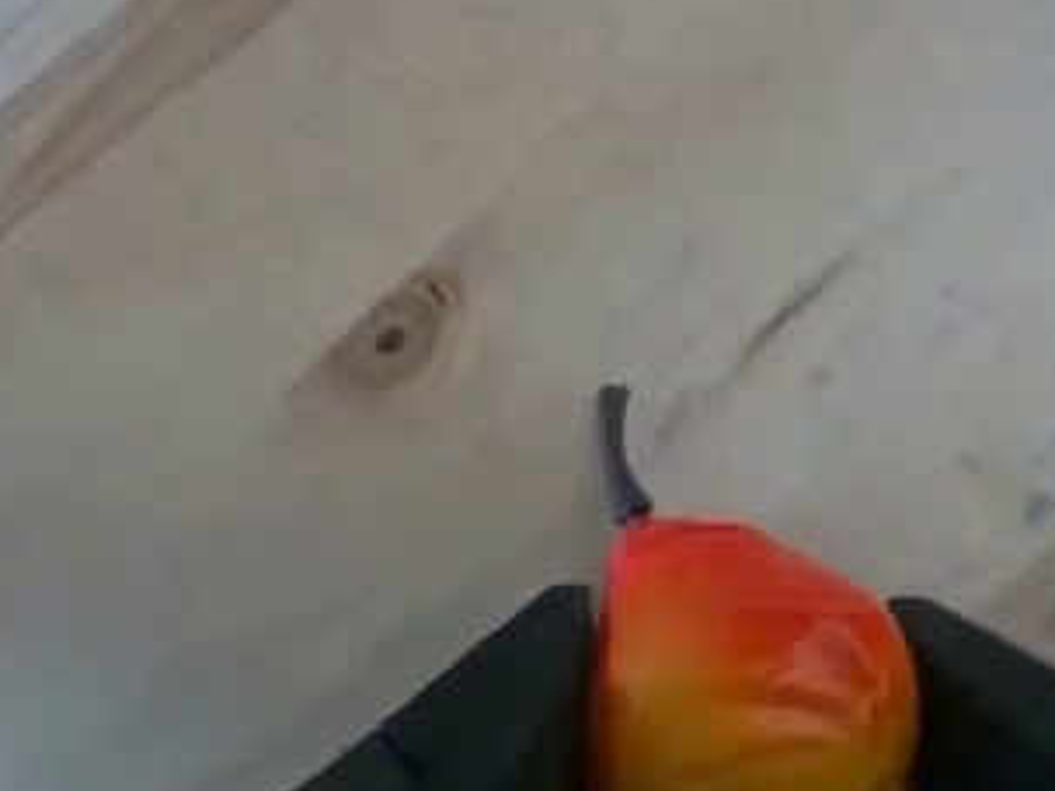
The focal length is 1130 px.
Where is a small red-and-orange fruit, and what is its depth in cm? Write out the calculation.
Pixel: (753, 702)
Edge pixels: (602, 639), (908, 646)
Apparent span = √((908 − 602)² + (646 − 639)²) = 306 px
Actual span ≈ 2.5 cm
Depth = focal length × actual span ÷ apparent span = 1130 × 2.5 ÷ 306 = 9.2 cm
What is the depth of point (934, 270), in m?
0.119
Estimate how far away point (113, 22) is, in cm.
11.7
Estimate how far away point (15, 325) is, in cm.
11.0
